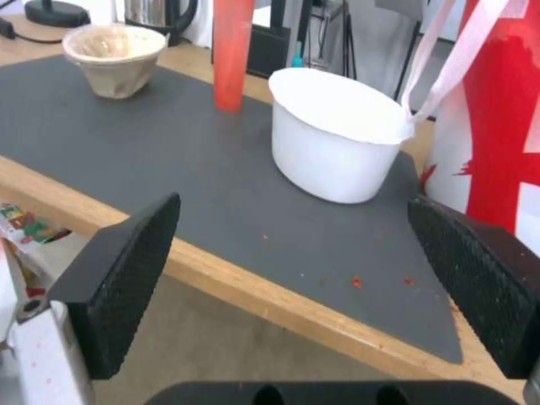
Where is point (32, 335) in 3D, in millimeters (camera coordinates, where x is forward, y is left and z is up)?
(58, 51, -21)

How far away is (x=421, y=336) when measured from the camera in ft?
0.87

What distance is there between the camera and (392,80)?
9.035 ft

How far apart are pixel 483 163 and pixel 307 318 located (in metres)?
0.22

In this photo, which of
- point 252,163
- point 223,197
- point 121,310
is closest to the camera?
point 121,310

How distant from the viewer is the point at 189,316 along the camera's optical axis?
1.18m

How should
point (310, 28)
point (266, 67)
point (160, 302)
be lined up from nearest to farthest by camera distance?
1. point (266, 67)
2. point (160, 302)
3. point (310, 28)

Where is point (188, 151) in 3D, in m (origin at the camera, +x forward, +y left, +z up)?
(0.429, 0.129, 0.062)

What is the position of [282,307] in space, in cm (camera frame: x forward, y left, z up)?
(26.2, -1.1, -7.4)

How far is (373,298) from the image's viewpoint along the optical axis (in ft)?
0.94

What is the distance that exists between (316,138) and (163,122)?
285 millimetres

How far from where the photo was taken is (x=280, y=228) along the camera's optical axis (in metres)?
0.34

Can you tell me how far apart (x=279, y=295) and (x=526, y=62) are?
0.27 m

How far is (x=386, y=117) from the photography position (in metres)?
0.47

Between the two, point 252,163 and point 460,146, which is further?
point 252,163

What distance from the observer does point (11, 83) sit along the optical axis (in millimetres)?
476

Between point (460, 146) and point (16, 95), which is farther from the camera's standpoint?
point (16, 95)

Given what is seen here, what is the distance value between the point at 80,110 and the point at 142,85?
0.12 meters

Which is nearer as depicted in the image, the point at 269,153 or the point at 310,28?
the point at 269,153

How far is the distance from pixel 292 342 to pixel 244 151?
0.89m

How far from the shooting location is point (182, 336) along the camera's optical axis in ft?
3.71

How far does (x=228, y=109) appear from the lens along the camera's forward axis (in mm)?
563

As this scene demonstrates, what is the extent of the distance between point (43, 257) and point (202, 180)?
1.00m
